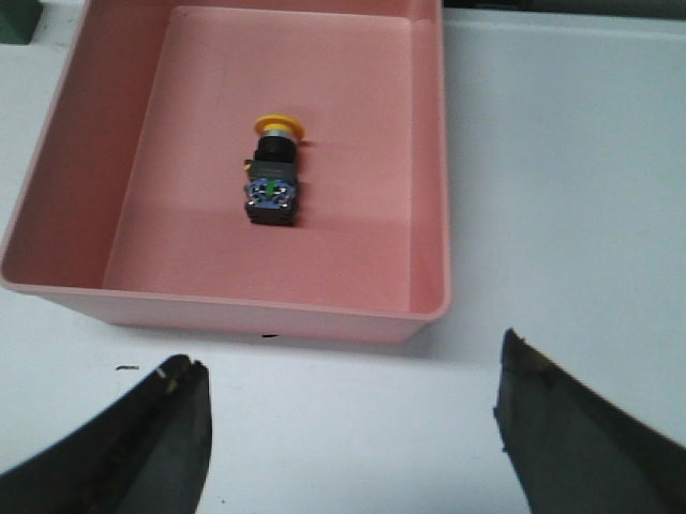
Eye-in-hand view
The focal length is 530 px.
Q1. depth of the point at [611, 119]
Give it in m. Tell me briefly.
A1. 0.443m from the camera.

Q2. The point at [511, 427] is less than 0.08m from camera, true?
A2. no

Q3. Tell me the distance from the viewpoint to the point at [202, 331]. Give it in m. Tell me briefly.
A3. Maybe 0.369m.

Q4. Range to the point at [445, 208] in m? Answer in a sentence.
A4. That's 0.289m.

